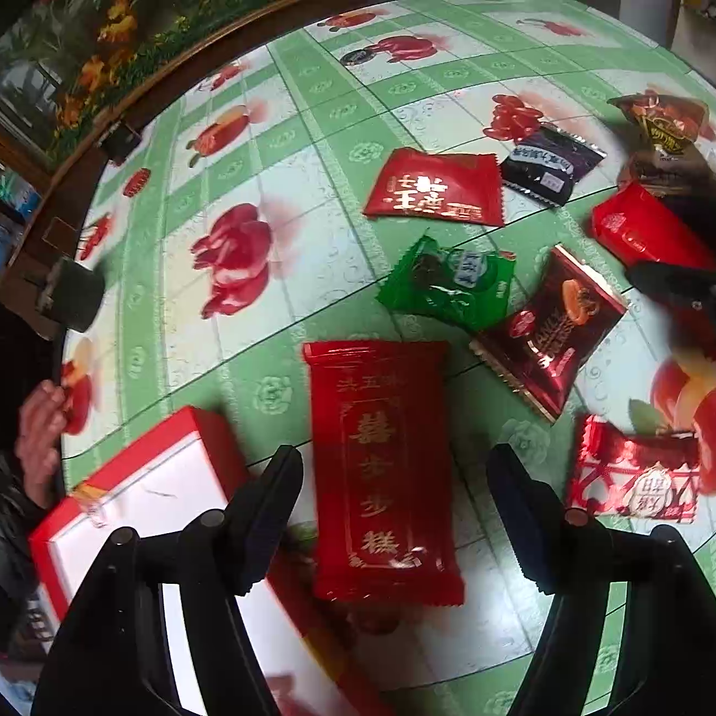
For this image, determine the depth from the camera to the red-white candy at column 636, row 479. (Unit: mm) Roughly 102 mm from the viewpoint.
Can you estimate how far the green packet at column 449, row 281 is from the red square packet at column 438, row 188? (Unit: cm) Somewhere around 5.6 cm.
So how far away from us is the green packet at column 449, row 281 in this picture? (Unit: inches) Looks like 5.4 in.
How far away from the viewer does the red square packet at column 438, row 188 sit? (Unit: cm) I'd say 15.4 cm.
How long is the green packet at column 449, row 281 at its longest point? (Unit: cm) Looks like 5.2 cm.
